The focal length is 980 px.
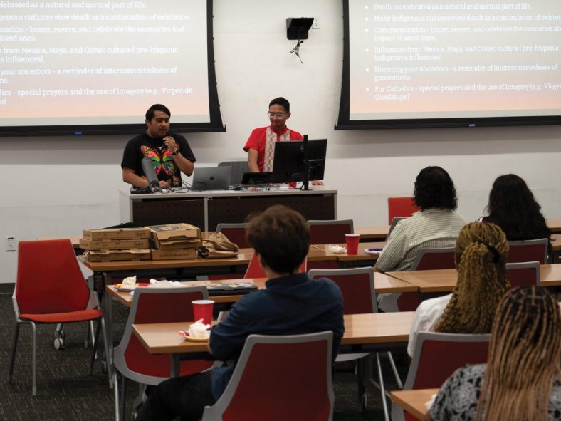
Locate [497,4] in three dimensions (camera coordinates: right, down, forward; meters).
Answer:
(2.37, -2.24, 10.55)

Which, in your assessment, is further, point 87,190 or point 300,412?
point 87,190

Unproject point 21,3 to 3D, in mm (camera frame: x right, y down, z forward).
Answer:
(-2492, -1985, 9476)

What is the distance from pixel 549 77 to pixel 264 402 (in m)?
8.32

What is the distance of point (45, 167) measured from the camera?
978 centimetres

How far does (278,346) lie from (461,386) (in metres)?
0.95

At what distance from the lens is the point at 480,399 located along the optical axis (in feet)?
7.56

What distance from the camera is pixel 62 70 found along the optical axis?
31.6 ft

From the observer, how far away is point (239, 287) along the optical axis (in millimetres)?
4587

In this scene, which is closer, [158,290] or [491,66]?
[158,290]

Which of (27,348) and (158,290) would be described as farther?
(27,348)

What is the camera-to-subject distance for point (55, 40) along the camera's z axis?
9.59m

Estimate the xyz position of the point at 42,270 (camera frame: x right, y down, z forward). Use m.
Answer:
(-1.49, 0.37, 6.18)

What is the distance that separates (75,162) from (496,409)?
26.5 ft

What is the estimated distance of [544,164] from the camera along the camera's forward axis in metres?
11.0

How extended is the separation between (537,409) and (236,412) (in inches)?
52.9

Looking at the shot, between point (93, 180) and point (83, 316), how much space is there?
408cm

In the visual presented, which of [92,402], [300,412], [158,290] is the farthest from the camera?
[92,402]

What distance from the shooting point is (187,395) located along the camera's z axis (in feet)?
11.5

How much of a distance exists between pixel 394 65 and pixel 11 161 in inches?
159

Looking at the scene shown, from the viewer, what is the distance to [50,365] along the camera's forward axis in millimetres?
6586

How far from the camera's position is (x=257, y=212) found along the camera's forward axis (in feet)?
12.0

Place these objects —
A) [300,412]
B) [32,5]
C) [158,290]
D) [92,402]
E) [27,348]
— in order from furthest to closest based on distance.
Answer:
1. [32,5]
2. [27,348]
3. [92,402]
4. [158,290]
5. [300,412]
